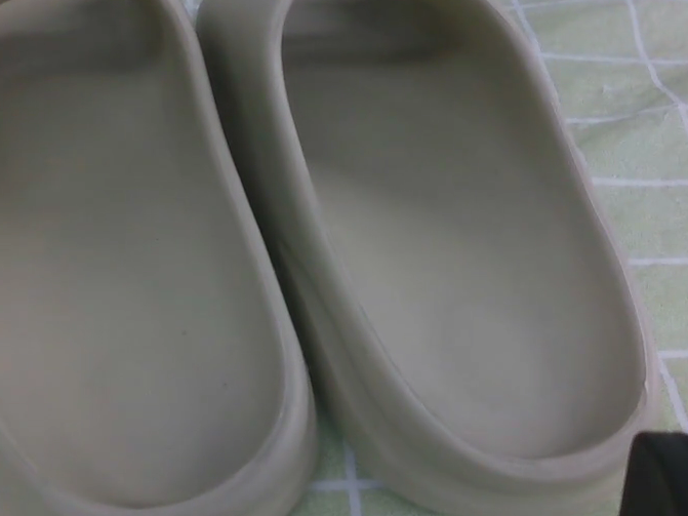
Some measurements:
The camera sees the spot at (330, 512) at a depth of 0.231 m.
The range from the camera to the spot at (69, 367) is 0.239 m.
The depth at the spot at (578, 475) is 0.216 m.
Between the spot at (44, 465) and the spot at (559, 450), the distance is 0.122 m.
From the camera's viewpoint, the farther of the spot at (190, 363) and the spot at (163, 112) is the spot at (163, 112).
The spot at (44, 465) is at a depth of 0.211 m.
From the spot at (578, 475) to the spot at (190, 363) it is 0.100 m.
From where the picture was taken, the spot at (559, 450) is about 0.225 m away.
